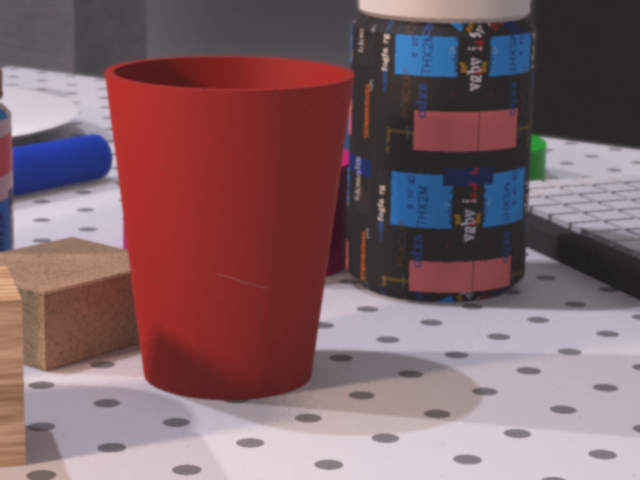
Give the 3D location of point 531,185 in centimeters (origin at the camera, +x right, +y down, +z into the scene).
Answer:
(10.8, -2.8, 89.7)

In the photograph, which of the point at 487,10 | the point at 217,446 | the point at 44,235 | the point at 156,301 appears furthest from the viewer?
the point at 44,235

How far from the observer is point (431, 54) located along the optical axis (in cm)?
70.8

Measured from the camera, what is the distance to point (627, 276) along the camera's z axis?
0.751 metres

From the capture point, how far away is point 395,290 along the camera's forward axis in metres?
0.736

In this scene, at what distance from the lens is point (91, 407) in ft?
1.958

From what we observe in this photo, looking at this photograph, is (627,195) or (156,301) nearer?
(156,301)

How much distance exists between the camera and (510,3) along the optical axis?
716 mm

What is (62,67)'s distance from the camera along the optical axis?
2.118 meters

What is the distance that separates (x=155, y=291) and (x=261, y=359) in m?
0.043

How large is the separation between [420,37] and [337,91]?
12.5 cm

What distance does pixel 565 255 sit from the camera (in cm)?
80.0

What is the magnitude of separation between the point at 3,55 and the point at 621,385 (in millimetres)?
1647

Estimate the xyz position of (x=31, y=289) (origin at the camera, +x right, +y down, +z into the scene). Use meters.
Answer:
(-0.104, 0.018, 0.632)

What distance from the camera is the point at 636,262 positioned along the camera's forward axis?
29.66 inches

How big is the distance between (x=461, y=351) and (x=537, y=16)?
1.323 meters

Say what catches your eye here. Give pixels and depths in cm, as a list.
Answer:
- cup (228,215): 58.4 cm

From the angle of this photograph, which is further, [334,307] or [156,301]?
[334,307]
